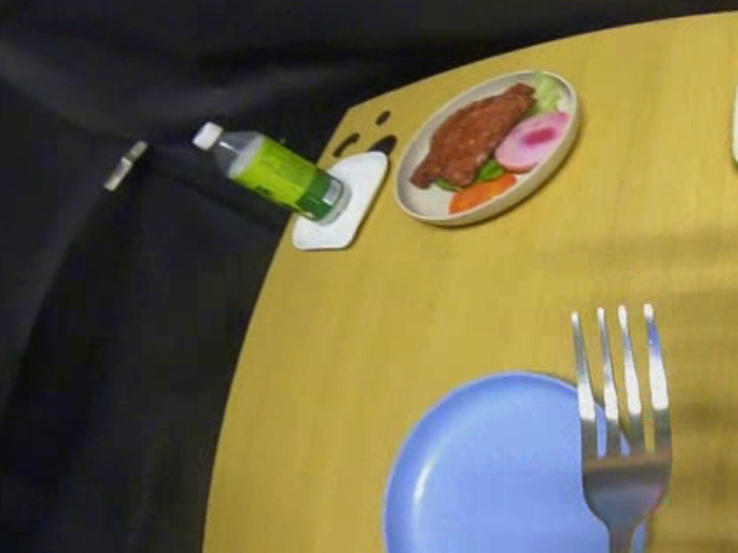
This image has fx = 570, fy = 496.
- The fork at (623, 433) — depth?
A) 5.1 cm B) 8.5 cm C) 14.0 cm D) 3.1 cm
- C
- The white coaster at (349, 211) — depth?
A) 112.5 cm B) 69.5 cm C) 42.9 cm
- B
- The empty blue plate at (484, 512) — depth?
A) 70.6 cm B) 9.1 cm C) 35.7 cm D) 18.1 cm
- C
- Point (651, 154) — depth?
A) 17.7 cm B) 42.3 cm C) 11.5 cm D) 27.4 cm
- B
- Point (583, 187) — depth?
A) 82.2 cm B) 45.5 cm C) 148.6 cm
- B
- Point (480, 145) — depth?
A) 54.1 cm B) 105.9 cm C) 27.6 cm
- A
